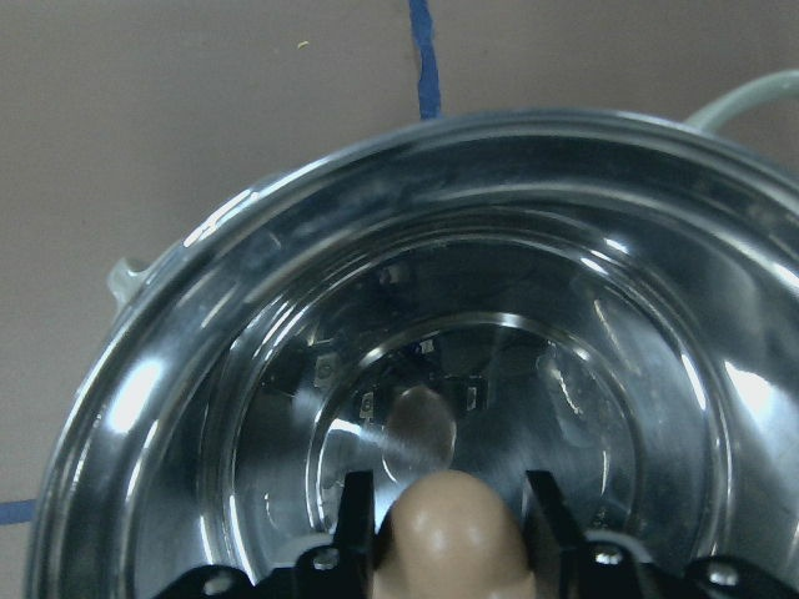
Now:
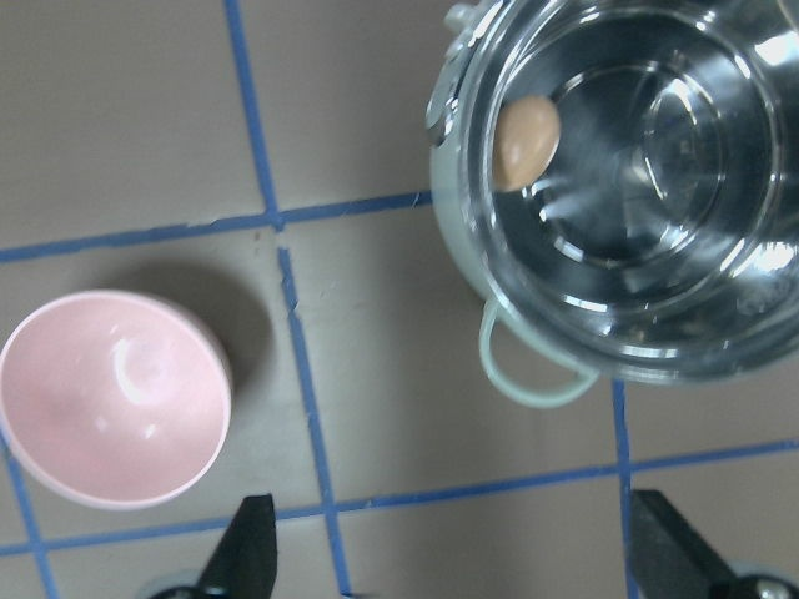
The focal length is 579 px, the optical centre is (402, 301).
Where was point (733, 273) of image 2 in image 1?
out of view
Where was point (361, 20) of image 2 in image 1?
[76, 226]
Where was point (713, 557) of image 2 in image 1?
on the gripper
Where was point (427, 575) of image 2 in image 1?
out of view
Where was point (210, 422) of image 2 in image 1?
out of view
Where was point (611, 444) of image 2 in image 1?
out of view
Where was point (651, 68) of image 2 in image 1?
[509, 326]
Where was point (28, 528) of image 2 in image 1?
out of view
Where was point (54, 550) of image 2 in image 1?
out of view
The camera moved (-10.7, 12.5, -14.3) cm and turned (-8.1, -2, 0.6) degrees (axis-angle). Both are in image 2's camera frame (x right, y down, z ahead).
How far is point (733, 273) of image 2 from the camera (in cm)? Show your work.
Same point in image 1: out of view, so can't triangulate
Estimated depth: about 36.8 cm
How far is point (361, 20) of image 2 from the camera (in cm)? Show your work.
Same point in image 1: (76, 226)
Lens distortion: small
Corrected for the turn = (76, 226) rotated by (8.1, 2, -0.6) degrees = (92, 146)
Shift in x = 92 - 361 = -269 px
Pixels from centre = 92 - 402 = -310 px
Depth = (focal length * move right - pixels from centre * move ahead) / shift = (579 * (-10.7) - (-310) * (-14.3)) / (-269) = (-6195.3 - 4433) / (-269) = -10628.3 / (-269) = 39.5 cm
